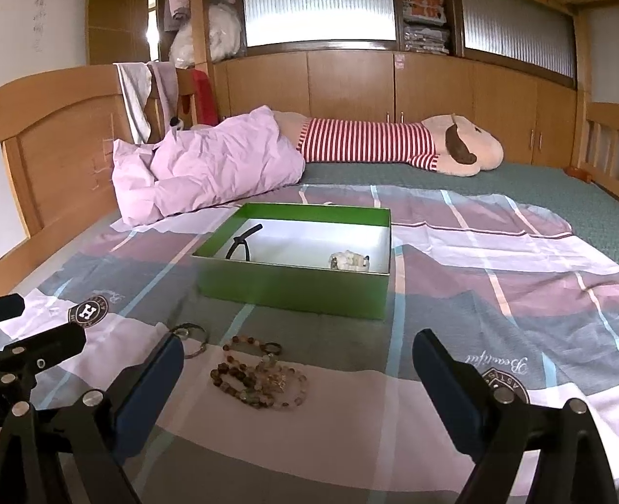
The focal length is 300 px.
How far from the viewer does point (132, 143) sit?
726 mm

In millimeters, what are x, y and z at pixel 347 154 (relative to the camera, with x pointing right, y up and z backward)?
(143, 364, -1079)

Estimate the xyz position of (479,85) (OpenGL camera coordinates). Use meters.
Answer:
(0.782, 0.755, -1.060)

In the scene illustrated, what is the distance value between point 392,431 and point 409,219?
0.485 meters

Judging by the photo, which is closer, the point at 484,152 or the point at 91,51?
the point at 484,152

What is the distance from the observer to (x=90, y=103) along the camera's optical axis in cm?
56.7

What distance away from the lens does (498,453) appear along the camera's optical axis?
0.049 meters

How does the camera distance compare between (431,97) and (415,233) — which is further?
(431,97)

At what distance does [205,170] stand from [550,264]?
826 millimetres

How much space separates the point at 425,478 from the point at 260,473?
14.6 cm

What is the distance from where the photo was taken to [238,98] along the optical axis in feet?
4.108

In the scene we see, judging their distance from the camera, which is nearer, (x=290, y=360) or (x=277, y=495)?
(x=277, y=495)

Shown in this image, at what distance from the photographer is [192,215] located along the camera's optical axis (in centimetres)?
71.3

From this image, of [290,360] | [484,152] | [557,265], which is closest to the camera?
[290,360]

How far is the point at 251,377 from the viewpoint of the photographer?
307mm

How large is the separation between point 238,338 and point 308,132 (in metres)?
0.918

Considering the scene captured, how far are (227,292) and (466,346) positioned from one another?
33.0cm

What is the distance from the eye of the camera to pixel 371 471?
208 mm

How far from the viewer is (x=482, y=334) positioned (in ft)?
1.087

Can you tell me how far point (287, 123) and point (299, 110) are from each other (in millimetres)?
226

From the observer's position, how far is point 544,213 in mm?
624

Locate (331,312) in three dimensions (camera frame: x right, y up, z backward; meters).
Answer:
(0.029, -0.080, -0.392)

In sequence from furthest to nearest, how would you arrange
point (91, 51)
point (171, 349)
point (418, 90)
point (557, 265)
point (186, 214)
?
1. point (91, 51)
2. point (418, 90)
3. point (186, 214)
4. point (557, 265)
5. point (171, 349)
